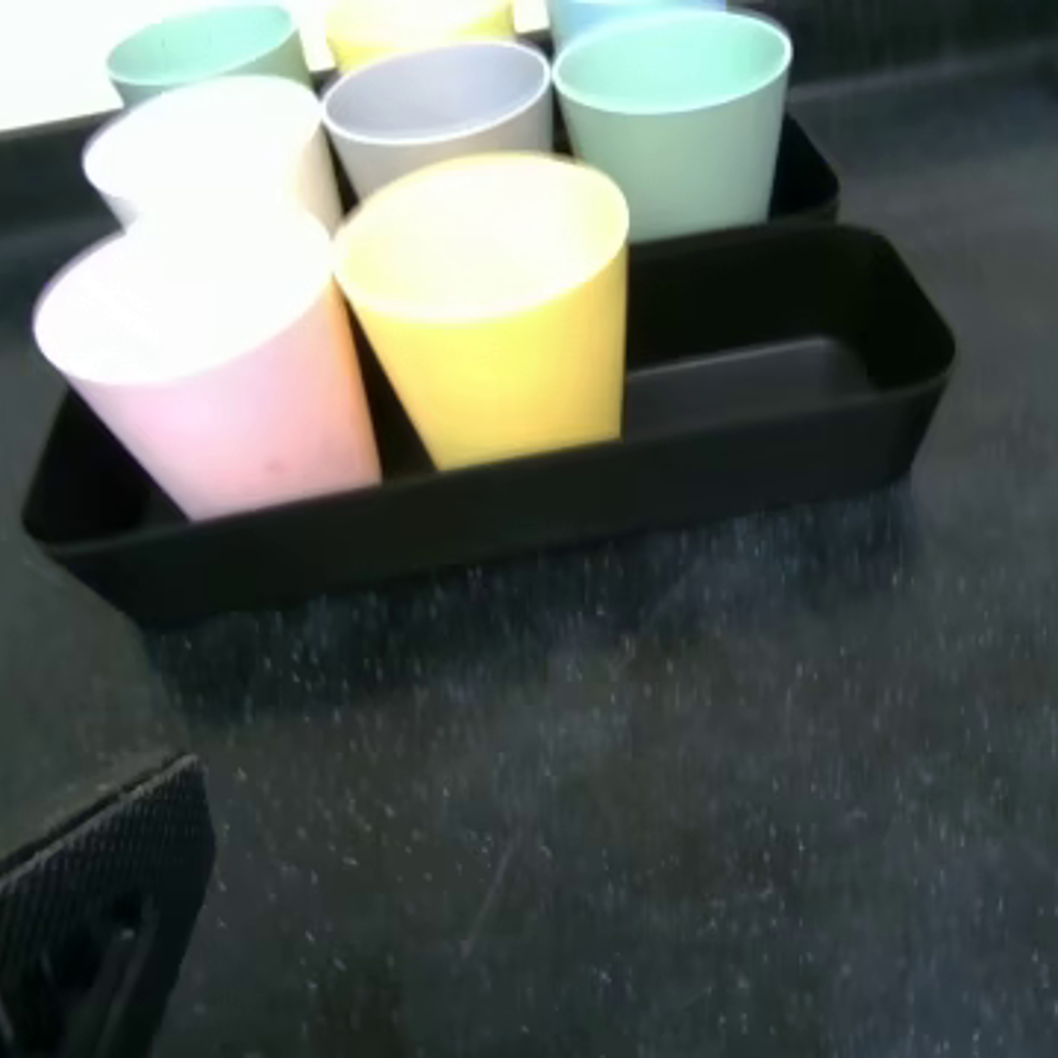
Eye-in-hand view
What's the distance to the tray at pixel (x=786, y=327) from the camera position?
The camera is 32.4 centimetres from the tray at pixel (x=786, y=327).
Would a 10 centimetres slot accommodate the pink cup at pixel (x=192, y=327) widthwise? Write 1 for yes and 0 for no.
1
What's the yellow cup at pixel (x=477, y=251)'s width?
6.4 centimetres or so.
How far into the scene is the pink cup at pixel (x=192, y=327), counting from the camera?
27.9 centimetres from the camera.
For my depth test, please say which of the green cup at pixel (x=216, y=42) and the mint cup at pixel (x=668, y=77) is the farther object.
Probably the green cup.
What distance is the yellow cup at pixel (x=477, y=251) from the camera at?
Approximately 26.9 centimetres.
